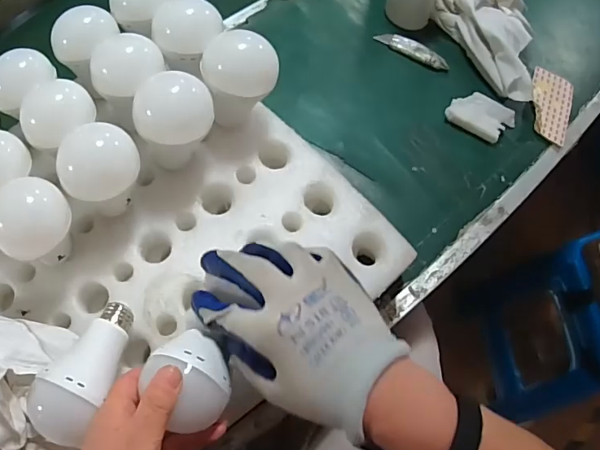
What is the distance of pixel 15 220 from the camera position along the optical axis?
1.073 feet

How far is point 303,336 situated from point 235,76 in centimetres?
23.2

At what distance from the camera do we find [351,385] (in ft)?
0.931

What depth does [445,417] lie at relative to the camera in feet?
0.948

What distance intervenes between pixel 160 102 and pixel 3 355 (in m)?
0.230

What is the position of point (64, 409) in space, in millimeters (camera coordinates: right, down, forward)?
(-162, 128, 303)

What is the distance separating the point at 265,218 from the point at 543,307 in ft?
2.937

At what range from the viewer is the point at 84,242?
0.415 metres

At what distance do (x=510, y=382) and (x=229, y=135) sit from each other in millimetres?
928

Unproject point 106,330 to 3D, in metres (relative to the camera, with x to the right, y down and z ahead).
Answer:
(-0.146, 0.079, 0.353)

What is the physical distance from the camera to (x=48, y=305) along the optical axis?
0.388 metres

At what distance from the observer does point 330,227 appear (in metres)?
0.438

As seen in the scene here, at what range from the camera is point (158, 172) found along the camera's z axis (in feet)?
1.452

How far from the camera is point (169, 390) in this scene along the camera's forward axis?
294 mm

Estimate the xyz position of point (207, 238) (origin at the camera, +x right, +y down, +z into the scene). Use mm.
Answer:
(-79, 11, 424)

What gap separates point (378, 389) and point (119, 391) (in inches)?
6.97

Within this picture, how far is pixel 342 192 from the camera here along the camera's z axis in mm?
453
